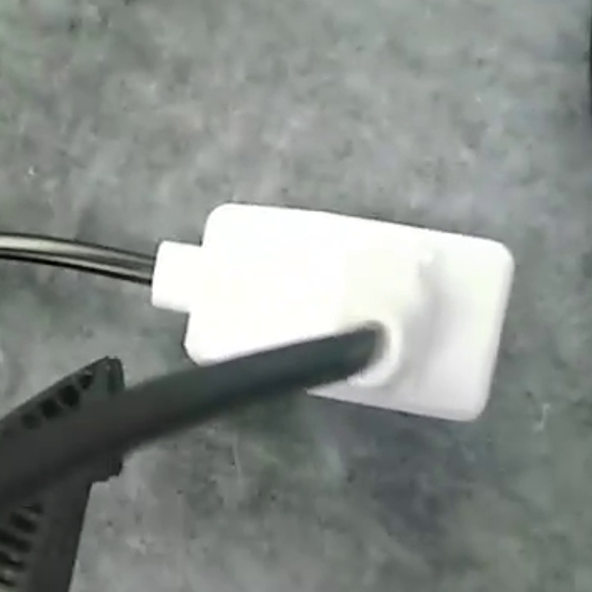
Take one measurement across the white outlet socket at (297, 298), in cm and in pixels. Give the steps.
Physical size ≈ 5.6 cm
Edges: (155, 273), (498, 335)
Apparent size = √((498 - 155)² + (335 - 273)²) = 349 px
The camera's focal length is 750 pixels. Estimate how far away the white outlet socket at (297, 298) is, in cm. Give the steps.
Distance from the camera = focal length · physical size / apparent size = 750 · 5.6 / 349 = 12.0 cm
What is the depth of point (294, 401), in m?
0.140
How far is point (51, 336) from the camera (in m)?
0.141
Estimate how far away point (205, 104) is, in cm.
14.4
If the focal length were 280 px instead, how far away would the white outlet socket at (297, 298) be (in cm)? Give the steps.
Distance from the camera = focal length · physical size / apparent size = 280 · 5.6 / 349 = 4.5 cm
